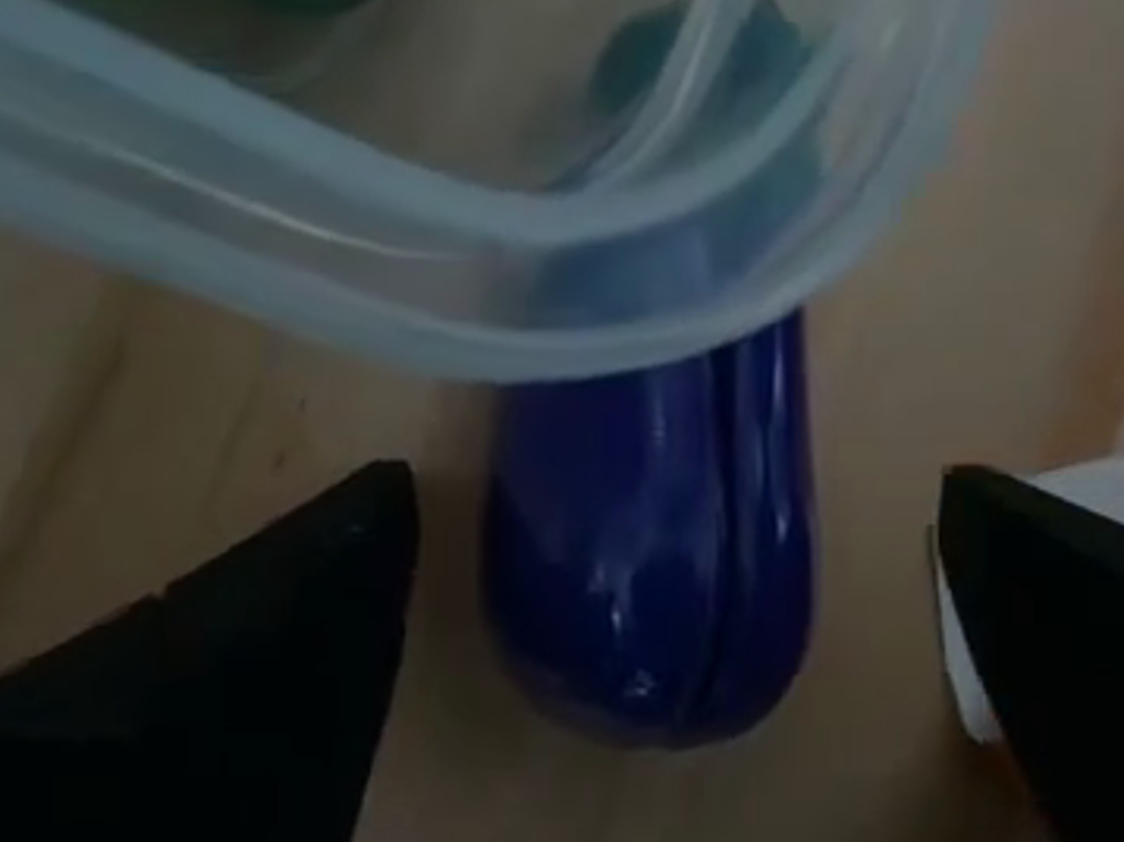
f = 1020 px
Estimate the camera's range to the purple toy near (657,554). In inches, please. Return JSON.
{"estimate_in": 3.7}

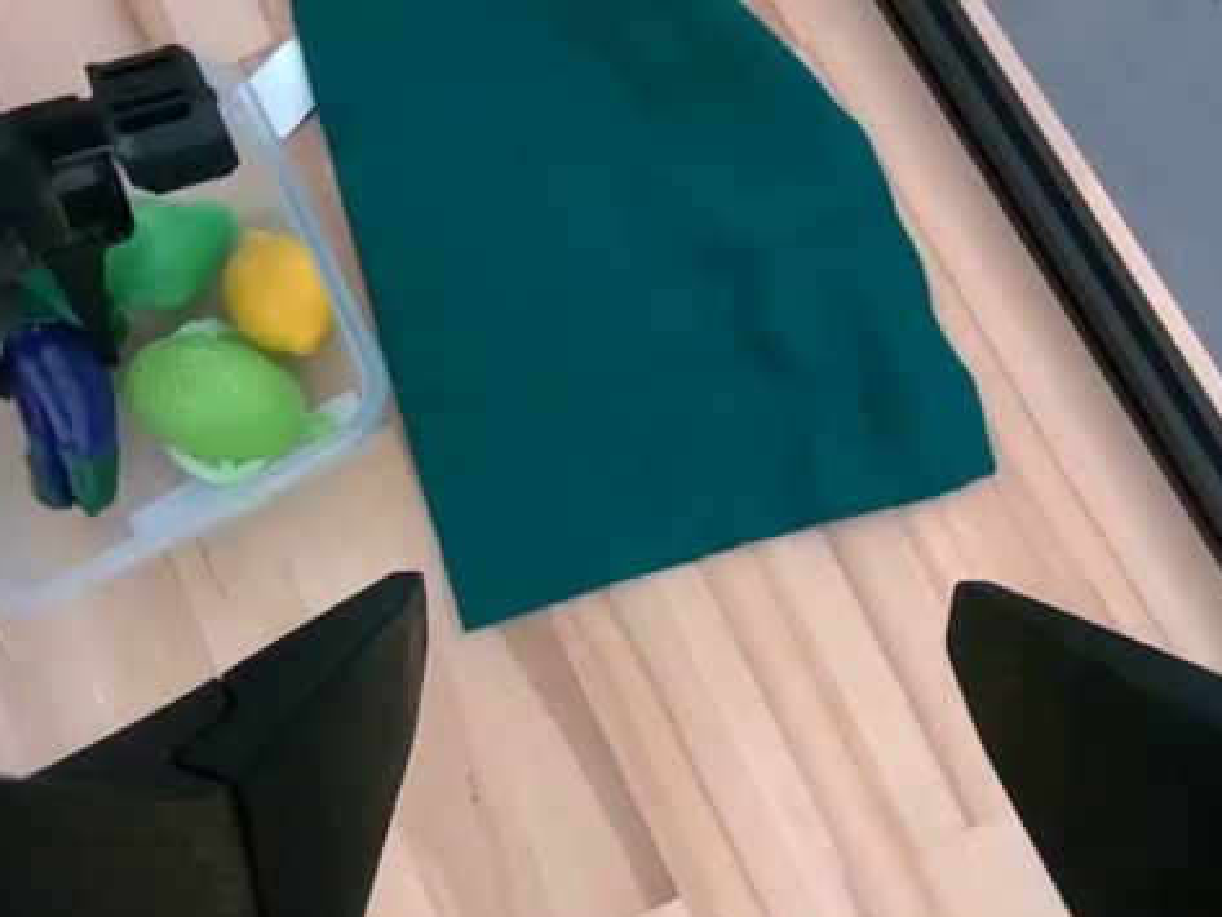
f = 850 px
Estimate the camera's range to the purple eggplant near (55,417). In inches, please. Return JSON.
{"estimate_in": 11.8}

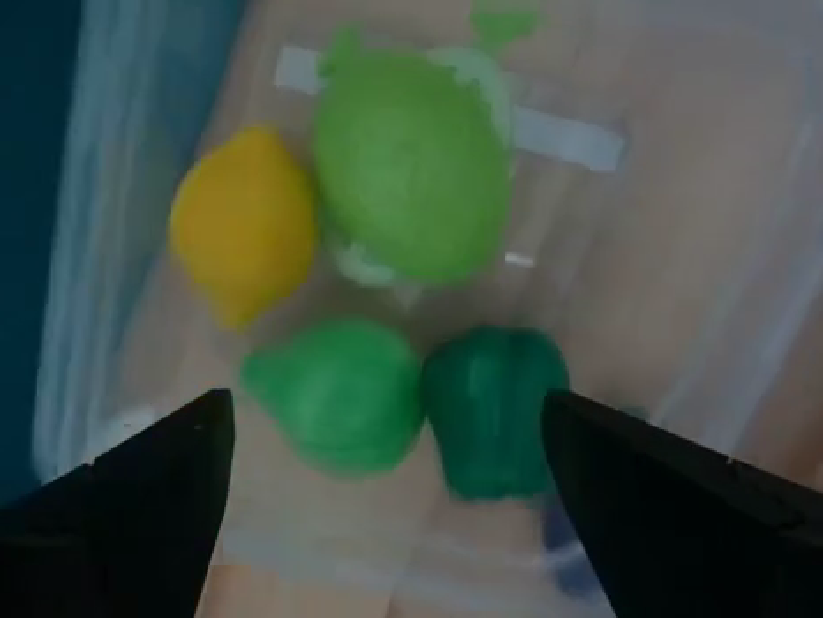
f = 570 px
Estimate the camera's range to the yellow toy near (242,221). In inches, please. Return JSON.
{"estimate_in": 6.1}

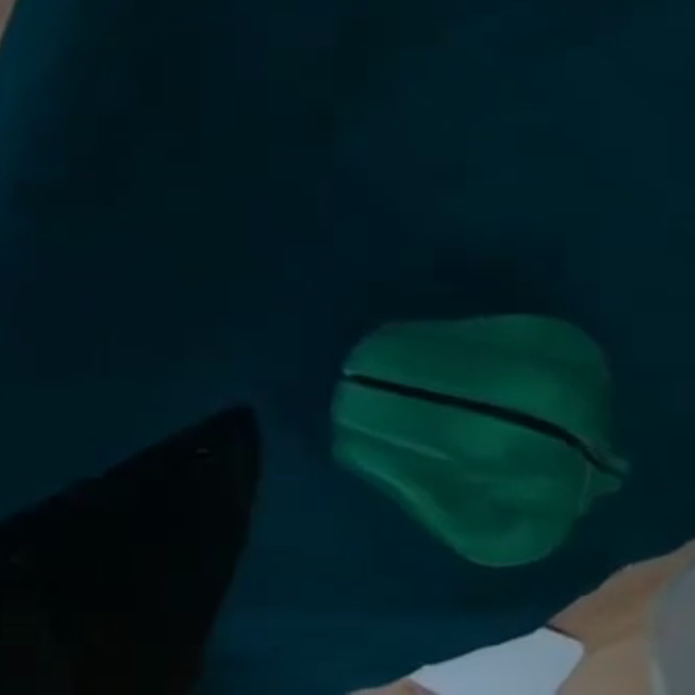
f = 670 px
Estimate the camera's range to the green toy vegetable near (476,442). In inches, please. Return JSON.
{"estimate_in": 4.6}

